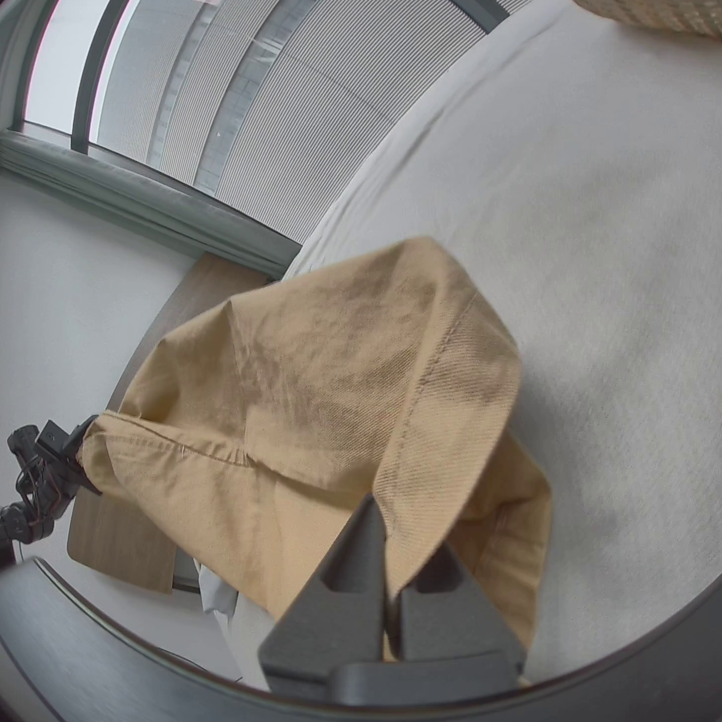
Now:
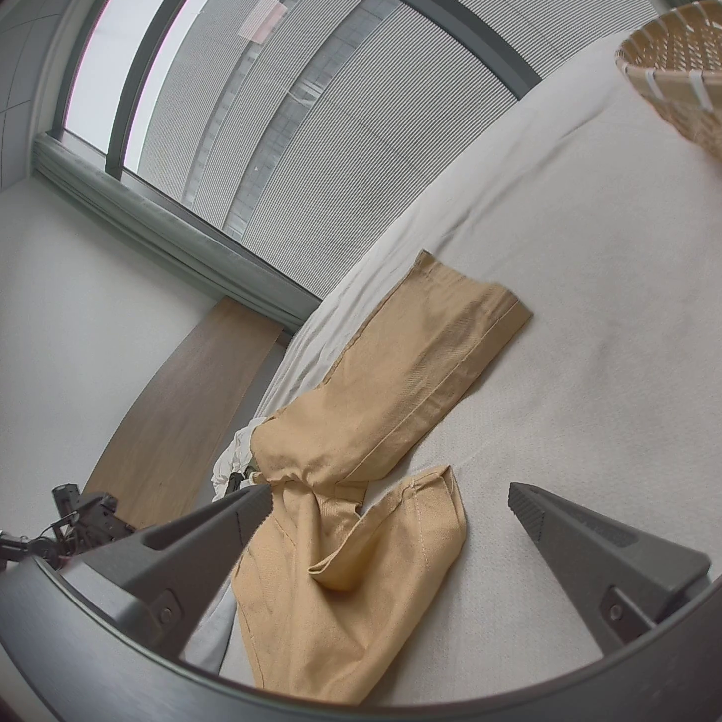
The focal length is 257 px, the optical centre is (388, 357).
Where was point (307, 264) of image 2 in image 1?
[283, 213]
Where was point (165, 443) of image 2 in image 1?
hidden
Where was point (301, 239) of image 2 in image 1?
[276, 188]
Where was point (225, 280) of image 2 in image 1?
[202, 238]
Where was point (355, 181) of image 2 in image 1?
[326, 126]
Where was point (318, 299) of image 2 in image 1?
[298, 244]
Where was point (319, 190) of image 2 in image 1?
[290, 137]
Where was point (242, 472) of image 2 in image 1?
hidden
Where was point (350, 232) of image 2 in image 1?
[324, 177]
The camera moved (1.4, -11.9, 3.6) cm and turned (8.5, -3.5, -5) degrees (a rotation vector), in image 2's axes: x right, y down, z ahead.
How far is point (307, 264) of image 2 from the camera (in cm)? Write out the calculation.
Match in image 1: (283, 213)
Lens distortion: too large to triangulate
Depth by eye: about 128.4 cm
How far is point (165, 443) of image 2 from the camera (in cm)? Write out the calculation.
Match in image 1: hidden, so can't triangulate
Depth by eye: about 76.1 cm
